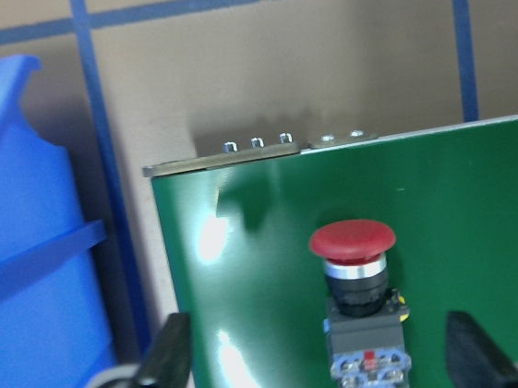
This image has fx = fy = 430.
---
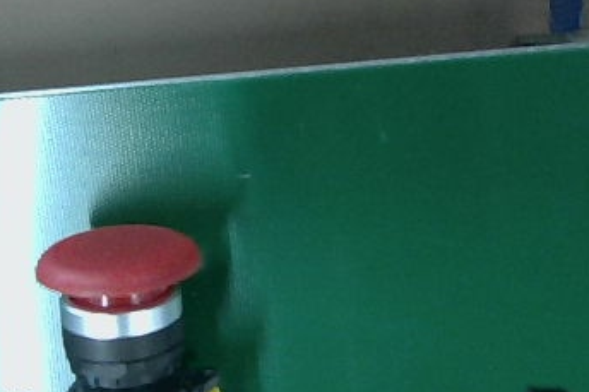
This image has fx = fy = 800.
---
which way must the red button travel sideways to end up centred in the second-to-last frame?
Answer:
left
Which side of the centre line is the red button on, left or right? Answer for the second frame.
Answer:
left
